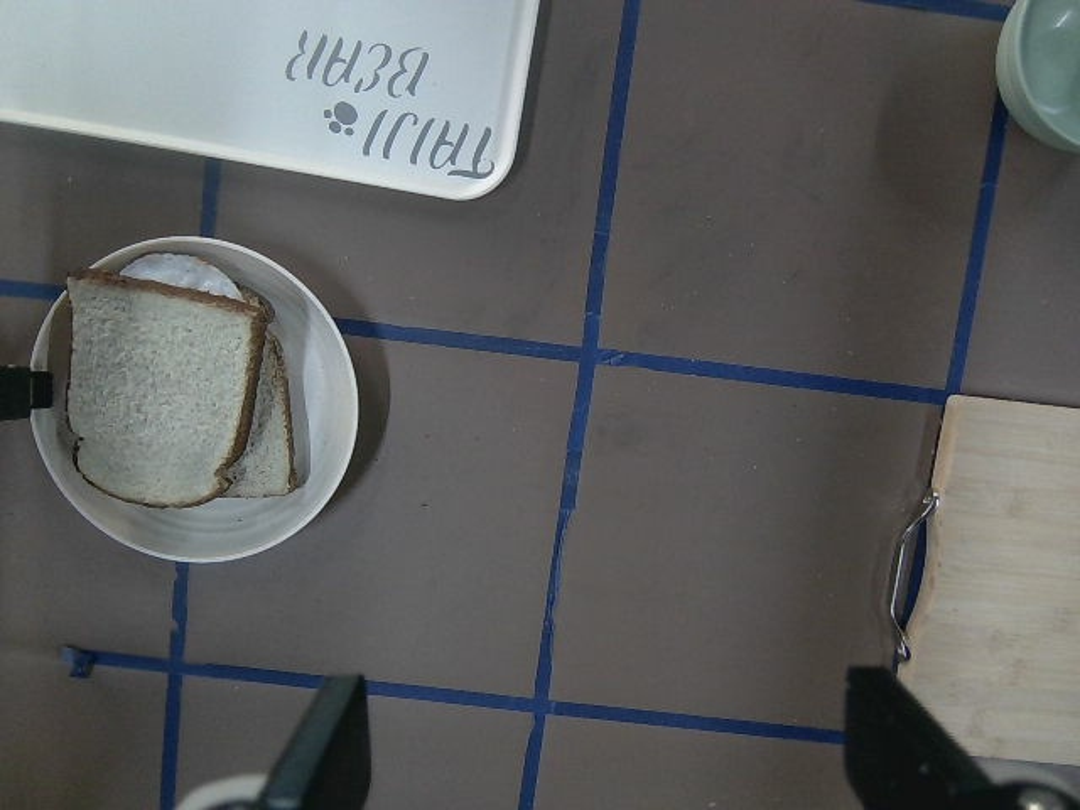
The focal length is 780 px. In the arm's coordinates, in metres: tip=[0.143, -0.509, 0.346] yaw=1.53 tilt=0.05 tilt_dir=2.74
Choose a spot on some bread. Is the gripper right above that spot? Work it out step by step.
Bread: at (166, 358)
Going straight down, the gripper lands at: (554, 462)
Gap right in the picture ≈ -0.225 m
Gap up in the picture ≈ 0.073 m
Picture right, in the arm's axes = (cos(yaw), sin(yaw)) = (cos(1.53), sin(1.53)) = (0.041, 0.999)
Picture up, in the arm's axes = (-sin(yaw), cos(yaw)) = (-0.999, 0.041)
Move = gap right × picture right + gap up × picture up = -0.225 × (0.041, 0.999) + 0.073 × (-0.999, 0.041) = (-0.082, -0.222) m
New position = tip + move = (0.143, -0.509) + (-0.082, -0.222) = (0.061, -0.731) m
Length of the move = √((-0.082)² + (-0.222)²) = 0.237 m
Lined up (within 0.02 m)? 0.237 ≥ 0.02, so no
